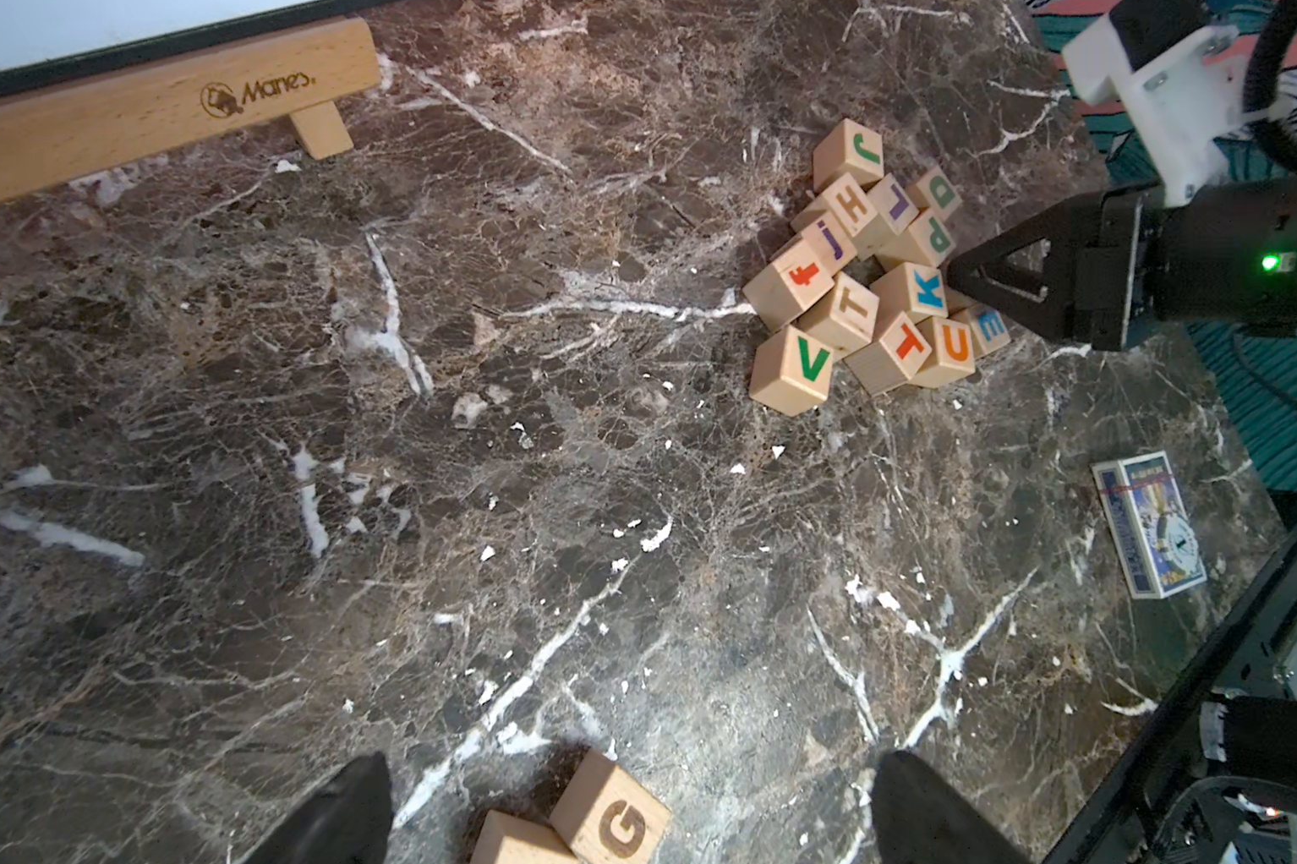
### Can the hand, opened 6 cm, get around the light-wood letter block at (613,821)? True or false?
True.

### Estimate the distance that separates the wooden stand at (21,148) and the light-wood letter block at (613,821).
Roughly 27.0 cm.

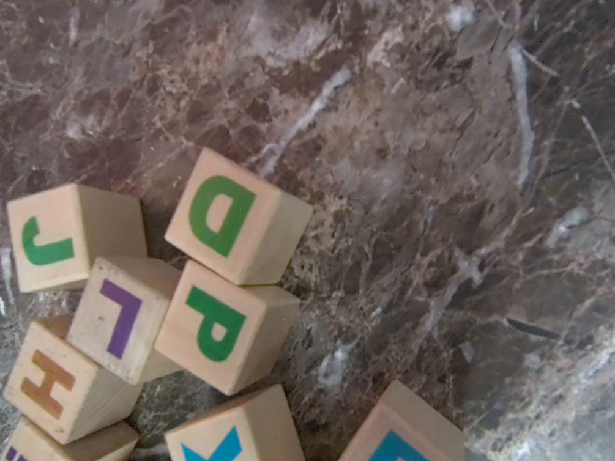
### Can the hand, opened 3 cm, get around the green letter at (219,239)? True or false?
True.

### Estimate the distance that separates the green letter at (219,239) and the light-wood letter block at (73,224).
Roughly 5.4 cm.

